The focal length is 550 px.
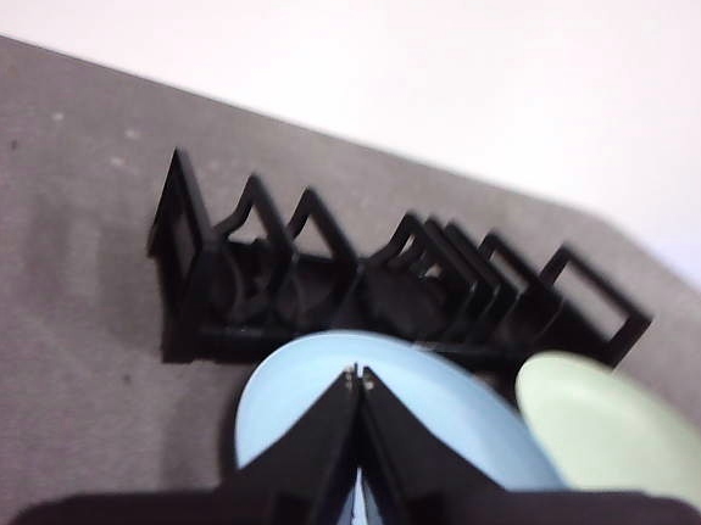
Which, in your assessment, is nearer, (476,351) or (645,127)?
(476,351)

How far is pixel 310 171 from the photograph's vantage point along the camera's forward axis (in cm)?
65.3

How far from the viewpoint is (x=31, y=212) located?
1.202 ft

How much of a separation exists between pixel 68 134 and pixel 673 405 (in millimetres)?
613

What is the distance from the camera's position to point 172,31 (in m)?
0.674

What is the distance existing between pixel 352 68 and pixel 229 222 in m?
0.469

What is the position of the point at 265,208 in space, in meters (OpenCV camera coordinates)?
(-0.054, -0.034, 0.352)

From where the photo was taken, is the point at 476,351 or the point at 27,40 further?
the point at 27,40

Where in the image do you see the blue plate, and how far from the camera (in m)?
(446,401), 0.369 m

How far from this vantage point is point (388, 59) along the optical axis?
0.790 m

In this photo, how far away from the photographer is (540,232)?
858mm

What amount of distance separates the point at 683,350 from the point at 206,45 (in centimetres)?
70.3

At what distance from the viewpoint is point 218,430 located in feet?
0.923

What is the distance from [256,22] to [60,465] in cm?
60.7

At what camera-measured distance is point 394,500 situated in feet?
0.261

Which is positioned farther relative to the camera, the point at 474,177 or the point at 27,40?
the point at 474,177

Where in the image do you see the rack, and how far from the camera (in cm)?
(373,286), 43.8 cm

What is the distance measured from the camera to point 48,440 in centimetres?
23.9

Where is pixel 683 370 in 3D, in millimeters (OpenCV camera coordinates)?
(379, 124, 626)
